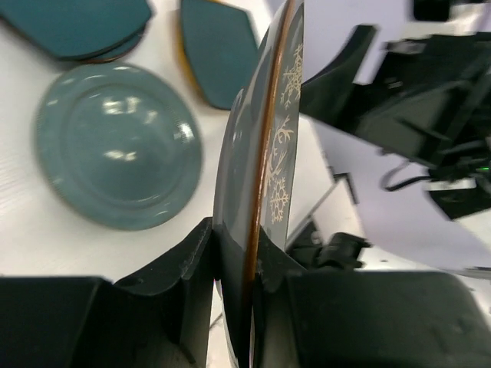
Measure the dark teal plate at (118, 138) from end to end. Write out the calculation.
Physical span ≈ 21.2 cm
Opposite edges: (55, 81), (182, 208)
Apparent span = sqrt((182 - 55)^2 + (208 - 81)^2) = 180 px
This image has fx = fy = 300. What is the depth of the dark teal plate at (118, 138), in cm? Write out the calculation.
Distance = focal length * physical span / apparent span = 300 * 21.2 / 180 = 35.3 cm
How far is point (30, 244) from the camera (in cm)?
31.5
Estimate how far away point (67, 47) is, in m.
0.33
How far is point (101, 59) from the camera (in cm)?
36.0
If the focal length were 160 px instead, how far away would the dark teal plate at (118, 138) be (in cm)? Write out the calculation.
Distance = focal length * physical span / apparent span = 160 * 21.2 / 180 = 18.8 cm
